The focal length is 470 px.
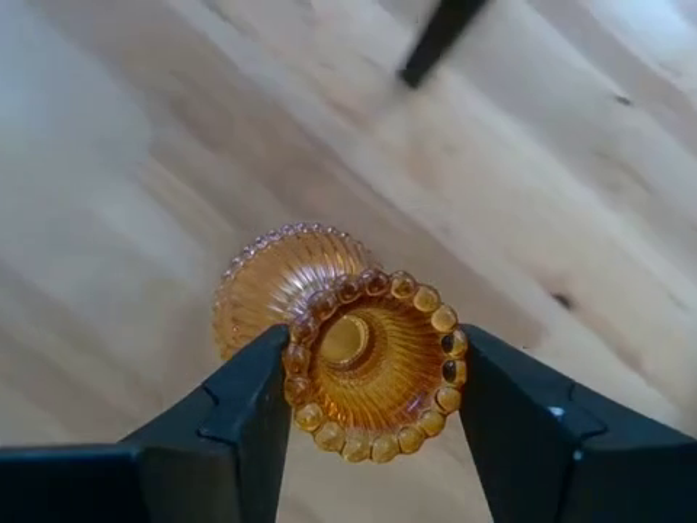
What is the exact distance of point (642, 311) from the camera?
20.7 centimetres

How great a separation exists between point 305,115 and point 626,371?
0.175m

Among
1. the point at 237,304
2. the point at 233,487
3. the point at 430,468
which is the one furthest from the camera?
the point at 430,468

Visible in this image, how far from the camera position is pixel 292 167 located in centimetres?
18.5

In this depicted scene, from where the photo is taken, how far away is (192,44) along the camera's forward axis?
0.590 ft

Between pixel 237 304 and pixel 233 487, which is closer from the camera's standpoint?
pixel 233 487

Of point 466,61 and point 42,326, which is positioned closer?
point 42,326

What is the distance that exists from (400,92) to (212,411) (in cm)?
16.0

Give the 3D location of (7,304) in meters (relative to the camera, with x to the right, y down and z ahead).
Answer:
(-0.128, 0.016, 0.170)

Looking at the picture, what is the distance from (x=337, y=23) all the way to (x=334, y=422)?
158 millimetres

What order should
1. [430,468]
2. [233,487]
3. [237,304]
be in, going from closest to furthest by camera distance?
[233,487] < [237,304] < [430,468]

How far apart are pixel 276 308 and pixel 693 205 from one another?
0.188 meters

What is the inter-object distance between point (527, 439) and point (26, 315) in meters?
0.179

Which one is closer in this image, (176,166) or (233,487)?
(233,487)

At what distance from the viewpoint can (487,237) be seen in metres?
0.197

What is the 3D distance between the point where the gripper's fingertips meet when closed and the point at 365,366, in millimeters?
10

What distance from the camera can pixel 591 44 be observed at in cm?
20.4

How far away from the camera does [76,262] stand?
0.570ft

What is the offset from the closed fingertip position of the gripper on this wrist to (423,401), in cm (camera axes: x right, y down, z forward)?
(0.9, 1.1, -0.9)

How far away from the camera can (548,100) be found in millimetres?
201

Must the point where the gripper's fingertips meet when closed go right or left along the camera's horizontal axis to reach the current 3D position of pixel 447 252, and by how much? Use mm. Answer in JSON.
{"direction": "right", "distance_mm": 33}

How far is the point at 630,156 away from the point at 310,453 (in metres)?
0.186

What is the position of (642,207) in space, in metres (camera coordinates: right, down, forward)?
(0.128, -0.024, 0.207)

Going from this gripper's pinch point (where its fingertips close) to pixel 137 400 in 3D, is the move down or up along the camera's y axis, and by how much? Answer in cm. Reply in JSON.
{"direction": "down", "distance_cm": 3.4}

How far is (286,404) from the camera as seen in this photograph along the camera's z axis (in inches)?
3.60

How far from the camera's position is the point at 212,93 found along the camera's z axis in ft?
0.594

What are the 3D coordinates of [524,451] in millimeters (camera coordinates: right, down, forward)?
(27, 29, 73)
